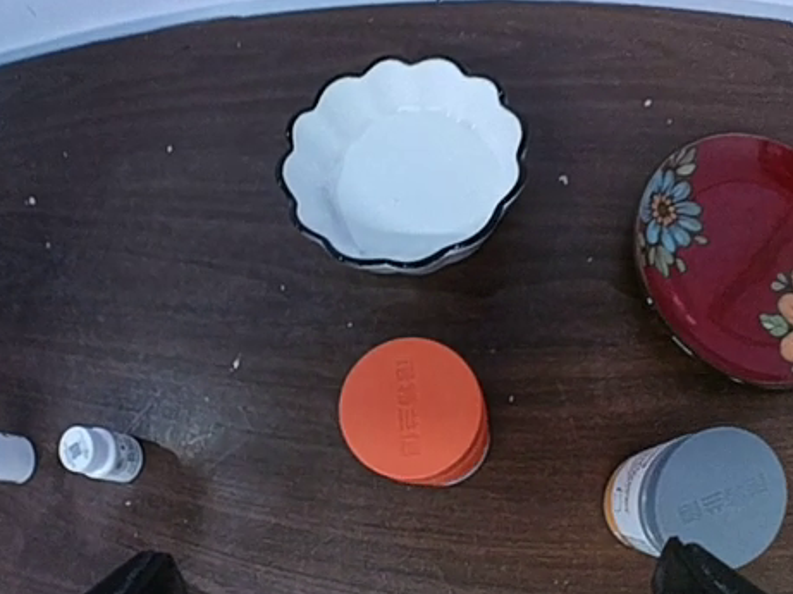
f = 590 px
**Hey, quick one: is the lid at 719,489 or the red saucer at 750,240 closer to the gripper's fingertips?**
the lid

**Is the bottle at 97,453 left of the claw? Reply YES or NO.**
YES

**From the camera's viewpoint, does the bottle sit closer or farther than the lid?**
farther

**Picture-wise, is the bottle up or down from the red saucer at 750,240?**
down

